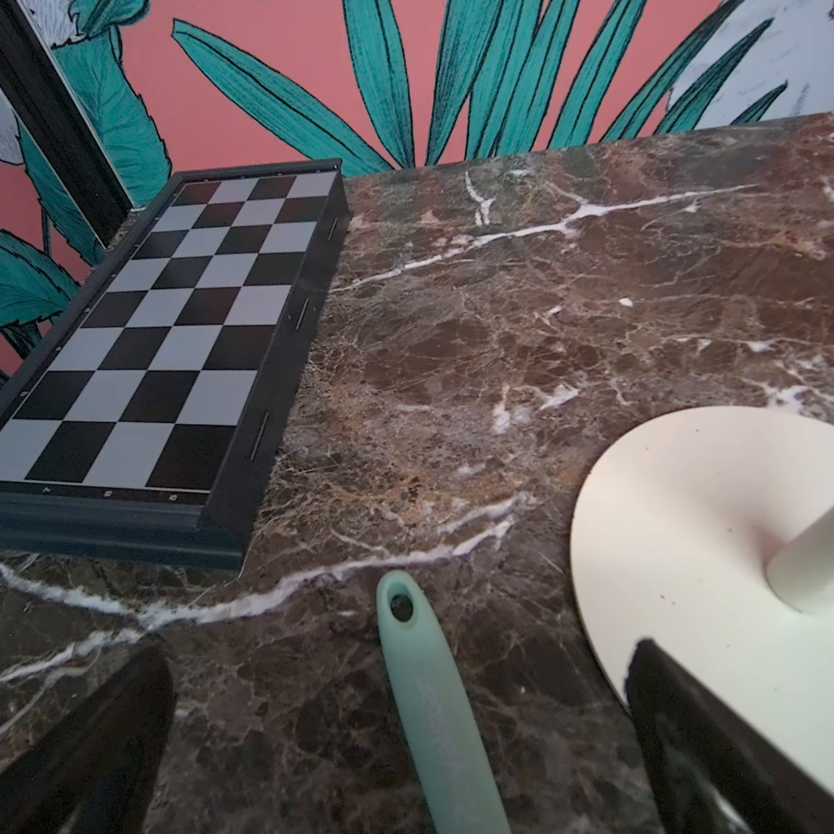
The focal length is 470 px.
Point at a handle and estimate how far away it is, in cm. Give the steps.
Location: (441, 734)
Endpoints: (400, 718), (466, 697)
Apparent size = sqrt((466 - 400)^2 + (718 - 697)^2) = 69 px
Physical size ≈ 2.1 cm
Depth = focal length * physical size / apparent size = 470 * 2.1 / 69 = 14.3 cm
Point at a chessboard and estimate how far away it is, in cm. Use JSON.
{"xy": [136, 418], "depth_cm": 19.5}
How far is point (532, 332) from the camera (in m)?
0.244
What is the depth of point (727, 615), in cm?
14.9
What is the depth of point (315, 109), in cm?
37.5
